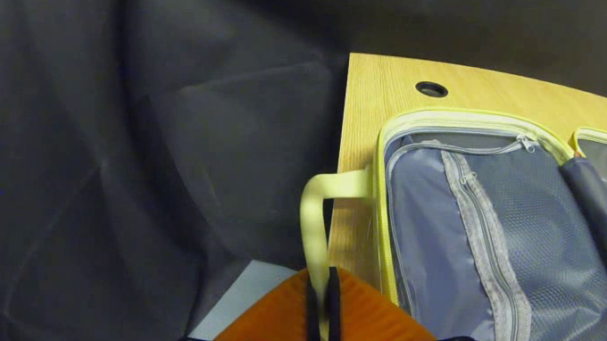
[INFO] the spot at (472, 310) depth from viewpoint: 5.8 inches.
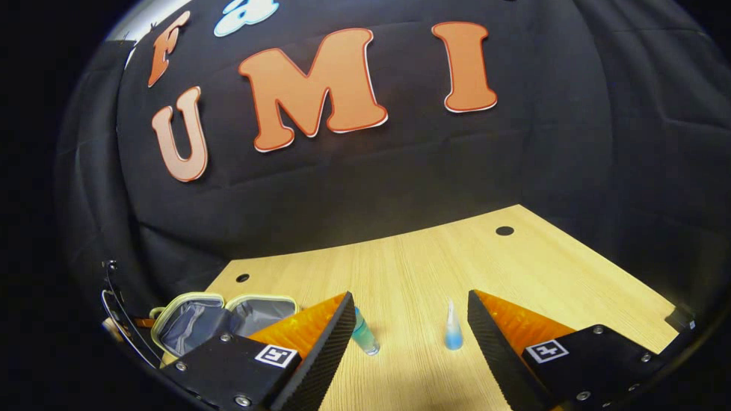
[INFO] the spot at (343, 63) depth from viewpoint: 19.2 inches.
